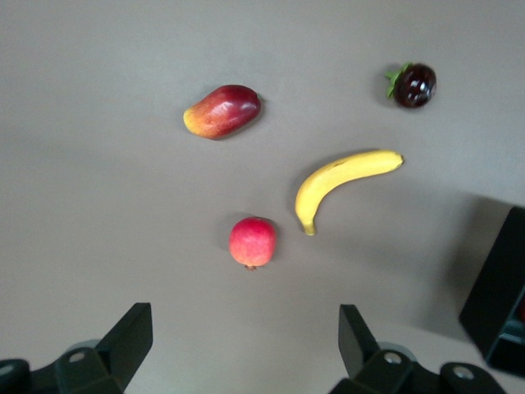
I'm wondering how far the banana at pixel 378,162 is from the apple at pixel 254,235. Report lengths in mm. -> 219 millimetres.
will need to grip the apple at pixel 254,235, how wide is it
Report lengths in mm. -> 73 millimetres.
In this picture, how far from the camera is the banana? Report lengths in mm. -> 476 millimetres.
